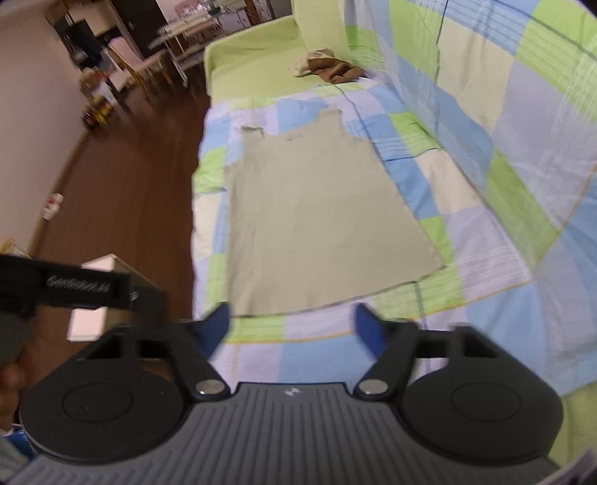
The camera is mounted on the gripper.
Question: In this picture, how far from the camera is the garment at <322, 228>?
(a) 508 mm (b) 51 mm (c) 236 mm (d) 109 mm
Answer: (a)

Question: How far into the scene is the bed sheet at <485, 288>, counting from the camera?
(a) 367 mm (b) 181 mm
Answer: (a)

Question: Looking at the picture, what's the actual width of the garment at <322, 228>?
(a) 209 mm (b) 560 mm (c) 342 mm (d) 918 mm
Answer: (c)

